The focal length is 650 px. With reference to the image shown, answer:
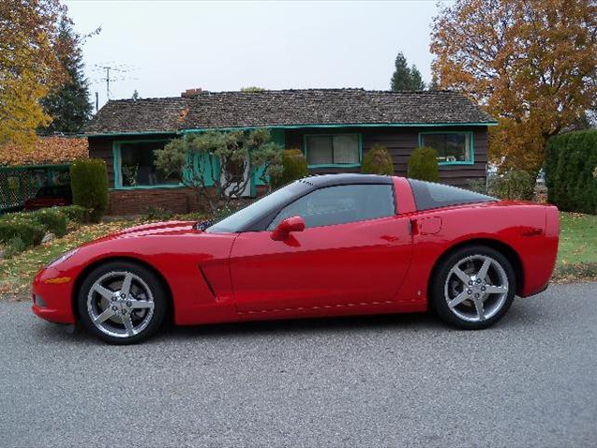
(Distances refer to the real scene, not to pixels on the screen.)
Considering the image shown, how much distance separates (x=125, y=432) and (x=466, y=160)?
19.9 m

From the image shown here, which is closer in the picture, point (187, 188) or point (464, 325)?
point (464, 325)

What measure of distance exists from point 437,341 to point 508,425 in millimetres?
1609

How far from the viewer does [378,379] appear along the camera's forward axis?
166 inches

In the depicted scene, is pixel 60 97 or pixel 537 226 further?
pixel 60 97

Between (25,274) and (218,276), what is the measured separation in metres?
5.01

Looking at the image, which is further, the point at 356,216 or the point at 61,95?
the point at 61,95

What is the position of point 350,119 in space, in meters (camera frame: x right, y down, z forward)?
(1.64, -3.32, 20.59)

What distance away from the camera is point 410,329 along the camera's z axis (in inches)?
213

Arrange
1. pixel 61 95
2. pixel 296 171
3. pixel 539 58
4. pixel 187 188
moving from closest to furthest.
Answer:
pixel 296 171 < pixel 187 188 < pixel 539 58 < pixel 61 95

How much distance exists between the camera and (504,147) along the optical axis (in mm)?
28210

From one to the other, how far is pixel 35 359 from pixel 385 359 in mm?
2611

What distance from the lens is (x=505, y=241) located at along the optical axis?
17.5ft

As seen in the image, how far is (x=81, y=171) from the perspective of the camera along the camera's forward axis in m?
18.1

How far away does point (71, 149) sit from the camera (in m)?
30.7

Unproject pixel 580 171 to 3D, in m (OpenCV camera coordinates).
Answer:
(8.12, -1.50, 18.68)

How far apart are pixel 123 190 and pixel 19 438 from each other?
60.9ft

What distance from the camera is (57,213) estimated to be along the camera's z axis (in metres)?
14.3

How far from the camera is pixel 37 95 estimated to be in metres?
20.6

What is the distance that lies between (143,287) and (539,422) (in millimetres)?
3061

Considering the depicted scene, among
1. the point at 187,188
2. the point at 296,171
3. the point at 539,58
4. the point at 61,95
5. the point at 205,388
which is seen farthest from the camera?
the point at 61,95

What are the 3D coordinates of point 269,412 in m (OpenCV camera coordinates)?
(-0.17, 1.08, 3.72)

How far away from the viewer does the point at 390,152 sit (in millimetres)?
21455
